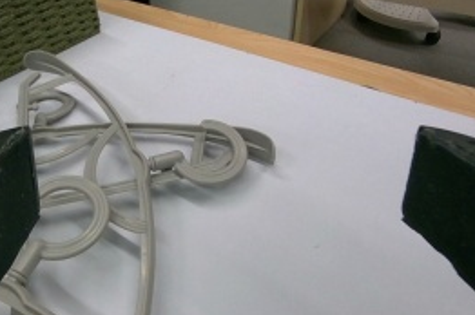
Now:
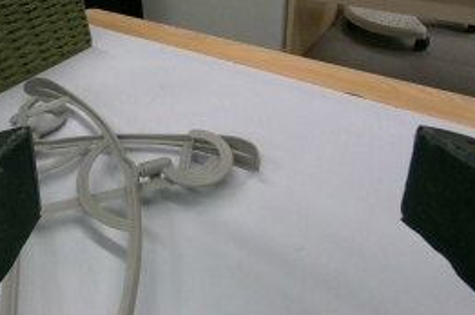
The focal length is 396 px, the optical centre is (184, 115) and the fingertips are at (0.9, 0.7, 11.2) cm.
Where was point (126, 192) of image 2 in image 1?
[135, 185]
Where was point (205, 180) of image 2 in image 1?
[218, 176]
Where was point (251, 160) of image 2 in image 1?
[265, 153]
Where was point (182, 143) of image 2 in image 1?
[194, 134]
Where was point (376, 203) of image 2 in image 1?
[393, 200]
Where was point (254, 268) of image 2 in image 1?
[269, 267]
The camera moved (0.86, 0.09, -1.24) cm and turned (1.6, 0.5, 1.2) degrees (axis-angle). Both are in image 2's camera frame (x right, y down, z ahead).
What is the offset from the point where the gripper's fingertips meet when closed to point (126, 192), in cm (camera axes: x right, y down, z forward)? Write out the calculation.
Same point in image 1: (135, 185)
Lens distortion: small
Without the rotation = (135, 185) rotated by (-1.6, -0.5, -1.2) degrees = (133, 198)
Shift in x = 133 - 126 = 7 px, too small to triangulate
Estimated depth ≈ 32.4 cm
Right of the camera = (x - centre x) × depth / focal length = (126 - 184) × 32.4 / 396 = -4.7 cm
Down from the camera = (y - centre y) × depth / focal length = (192 - 115) × 32.4 / 396 = 6.3 cm
Offset = (right, down, depth) - fingertips = (-4.7, 6.3, 32.4) - (0.9, 0.7, 11.2) = (-5.6, 5.6, 21.2) cm
Between the fingers? no
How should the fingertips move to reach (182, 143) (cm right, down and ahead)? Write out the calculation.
Same point in image 1: (194, 134)
Lens distortion: small
Without the rotation = (194, 134) rotated by (-1.6, -0.5, -1.2) degrees = (191, 145)
Shift in x = 191 - 182 = 9 px, too small to triangulate
Estimated depth ≈ 37.6 cm
Right of the camera = (x - centre x) × depth / focal length = (182 - 184) × 37.6 / 396 = -0.2 cm
Down from the camera = (y - centre y) × depth / focal length = (143 - 115) × 37.6 / 396 = 2.7 cm
Offset = (right, down, depth) - fingertips = (-0.2, 2.7, 37.6) - (0.9, 0.7, 11.2) = (-1.1, 2.0, 26.4) cm
Between the fingers? no
